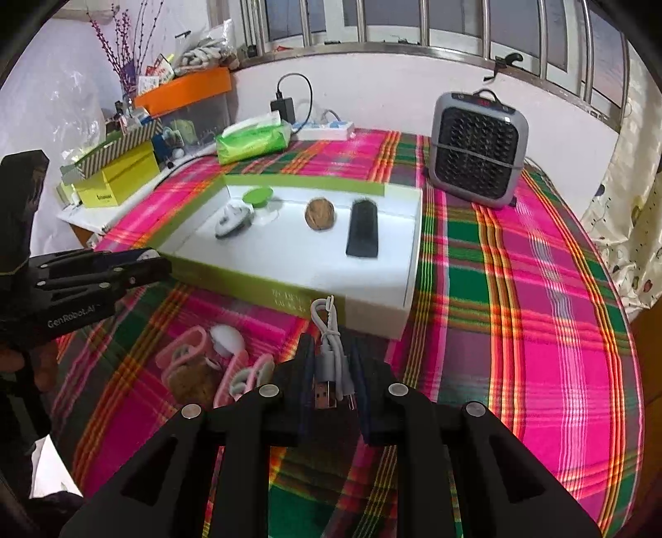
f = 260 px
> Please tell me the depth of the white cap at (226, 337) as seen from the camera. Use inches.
5.8 inches
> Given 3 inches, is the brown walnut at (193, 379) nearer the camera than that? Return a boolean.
False
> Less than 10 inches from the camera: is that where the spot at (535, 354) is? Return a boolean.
True
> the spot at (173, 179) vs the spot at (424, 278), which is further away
The spot at (173, 179)
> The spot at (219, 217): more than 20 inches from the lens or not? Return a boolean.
False
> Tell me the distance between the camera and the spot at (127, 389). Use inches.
5.4 inches
